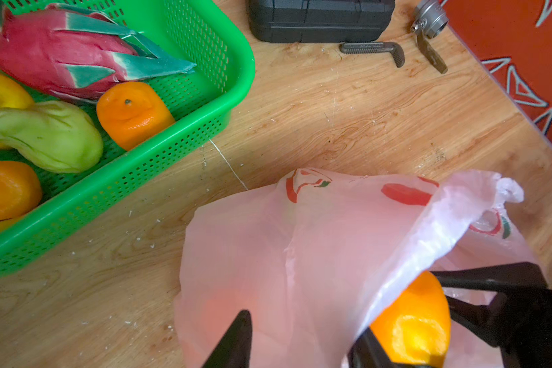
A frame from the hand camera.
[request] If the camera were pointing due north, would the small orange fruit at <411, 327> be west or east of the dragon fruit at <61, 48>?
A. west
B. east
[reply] B.
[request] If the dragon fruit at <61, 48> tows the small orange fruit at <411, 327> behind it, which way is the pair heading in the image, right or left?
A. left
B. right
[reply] A.
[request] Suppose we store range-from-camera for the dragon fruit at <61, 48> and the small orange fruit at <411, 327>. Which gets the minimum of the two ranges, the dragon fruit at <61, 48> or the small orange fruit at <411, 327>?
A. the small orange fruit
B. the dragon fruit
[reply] A.
